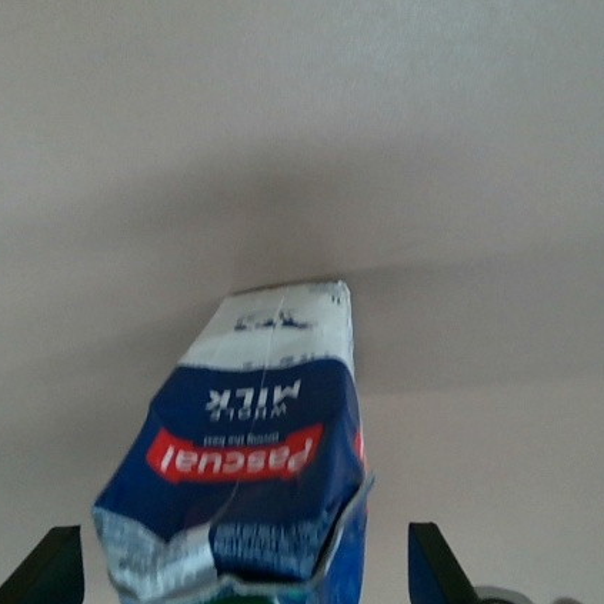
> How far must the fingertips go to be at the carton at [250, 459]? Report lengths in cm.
2.2
